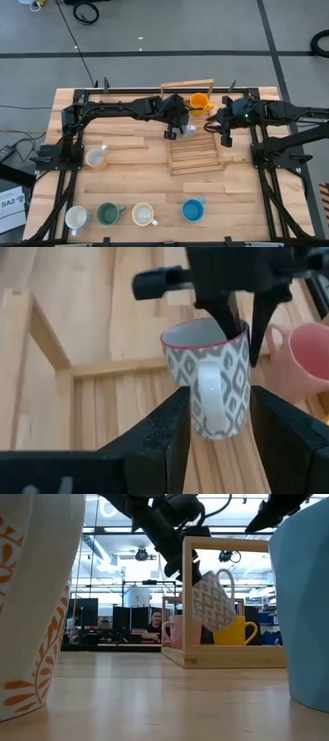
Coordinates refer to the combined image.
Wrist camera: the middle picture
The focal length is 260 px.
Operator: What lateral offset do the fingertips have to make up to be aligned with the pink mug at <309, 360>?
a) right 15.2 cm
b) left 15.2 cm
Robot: a) right 15.2 cm
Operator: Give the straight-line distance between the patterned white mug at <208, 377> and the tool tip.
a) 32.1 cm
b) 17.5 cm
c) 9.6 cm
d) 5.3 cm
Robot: c) 9.6 cm
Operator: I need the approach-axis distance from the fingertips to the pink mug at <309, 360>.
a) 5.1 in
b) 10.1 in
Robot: b) 10.1 in
